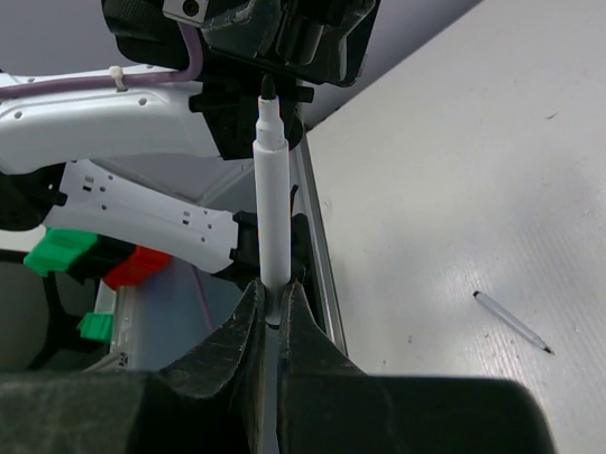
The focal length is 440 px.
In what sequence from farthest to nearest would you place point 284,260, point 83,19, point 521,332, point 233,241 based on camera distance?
point 83,19 > point 233,241 > point 521,332 > point 284,260

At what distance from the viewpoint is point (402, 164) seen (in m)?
0.590

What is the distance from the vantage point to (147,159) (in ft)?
2.610

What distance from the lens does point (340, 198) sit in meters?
0.645

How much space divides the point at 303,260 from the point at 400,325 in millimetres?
175

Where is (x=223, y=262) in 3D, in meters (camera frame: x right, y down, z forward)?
(-0.090, 0.041, 0.500)

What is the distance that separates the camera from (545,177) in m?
0.455

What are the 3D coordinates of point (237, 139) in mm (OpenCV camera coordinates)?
(-45, -60, 304)

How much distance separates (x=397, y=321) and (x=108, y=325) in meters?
1.110

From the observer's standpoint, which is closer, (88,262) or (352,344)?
(352,344)

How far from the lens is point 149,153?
1.075 feet

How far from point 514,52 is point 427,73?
11.7 centimetres

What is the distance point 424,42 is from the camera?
684 mm

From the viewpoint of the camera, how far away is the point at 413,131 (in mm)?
597

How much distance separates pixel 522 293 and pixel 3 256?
152.0 cm

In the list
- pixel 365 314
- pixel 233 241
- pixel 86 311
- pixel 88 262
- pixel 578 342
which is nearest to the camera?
pixel 578 342

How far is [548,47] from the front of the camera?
0.507 metres

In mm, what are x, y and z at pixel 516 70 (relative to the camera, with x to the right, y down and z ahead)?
(250, -184, 523)

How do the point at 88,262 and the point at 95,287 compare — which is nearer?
the point at 88,262

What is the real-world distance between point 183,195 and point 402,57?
0.478 meters

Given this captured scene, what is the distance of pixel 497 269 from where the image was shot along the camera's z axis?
455 millimetres

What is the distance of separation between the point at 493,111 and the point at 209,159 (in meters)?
0.504

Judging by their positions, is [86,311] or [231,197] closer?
[231,197]
